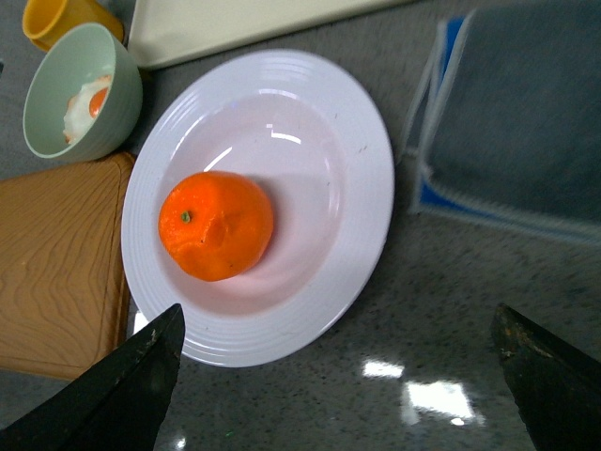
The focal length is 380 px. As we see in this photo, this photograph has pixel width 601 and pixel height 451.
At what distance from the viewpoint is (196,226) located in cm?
22.9

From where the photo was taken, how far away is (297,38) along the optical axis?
11.80 inches

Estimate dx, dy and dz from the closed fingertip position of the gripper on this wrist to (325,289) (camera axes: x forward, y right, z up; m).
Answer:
(0.117, 0.006, -0.012)

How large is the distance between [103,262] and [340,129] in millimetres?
244

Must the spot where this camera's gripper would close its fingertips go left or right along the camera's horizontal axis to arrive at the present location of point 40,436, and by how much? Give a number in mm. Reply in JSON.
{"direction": "left", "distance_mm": 48}

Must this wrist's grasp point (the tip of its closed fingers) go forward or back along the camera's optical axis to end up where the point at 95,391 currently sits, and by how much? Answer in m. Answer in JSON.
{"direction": "back", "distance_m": 0.034}

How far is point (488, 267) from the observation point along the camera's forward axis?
8.01 inches

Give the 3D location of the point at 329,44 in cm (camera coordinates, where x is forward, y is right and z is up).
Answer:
(28.3, 2.1, 14.1)

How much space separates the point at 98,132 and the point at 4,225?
213mm

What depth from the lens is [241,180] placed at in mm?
250

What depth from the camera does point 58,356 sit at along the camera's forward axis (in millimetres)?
334

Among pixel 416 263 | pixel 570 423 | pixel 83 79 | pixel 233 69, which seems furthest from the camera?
pixel 83 79

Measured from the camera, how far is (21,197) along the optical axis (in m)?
0.428

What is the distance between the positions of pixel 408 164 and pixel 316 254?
0.081m

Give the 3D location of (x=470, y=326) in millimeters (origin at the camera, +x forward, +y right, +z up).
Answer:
(203, 92, -53)

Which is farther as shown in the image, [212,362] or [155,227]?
[155,227]

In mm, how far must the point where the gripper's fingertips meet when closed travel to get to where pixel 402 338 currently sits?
134

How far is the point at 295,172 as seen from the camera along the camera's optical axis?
27.3 centimetres

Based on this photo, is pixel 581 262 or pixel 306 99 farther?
pixel 306 99

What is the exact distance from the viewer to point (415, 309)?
21.7 cm

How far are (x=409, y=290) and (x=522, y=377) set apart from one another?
13.2 centimetres

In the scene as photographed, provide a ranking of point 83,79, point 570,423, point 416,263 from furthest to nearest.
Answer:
point 83,79, point 416,263, point 570,423

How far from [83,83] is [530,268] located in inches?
17.58

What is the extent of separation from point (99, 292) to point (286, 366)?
0.192 meters

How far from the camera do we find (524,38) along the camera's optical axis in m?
0.204

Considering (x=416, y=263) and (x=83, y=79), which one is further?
(x=83, y=79)

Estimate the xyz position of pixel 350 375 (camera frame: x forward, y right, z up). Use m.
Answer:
(0.226, 0.030, -0.088)
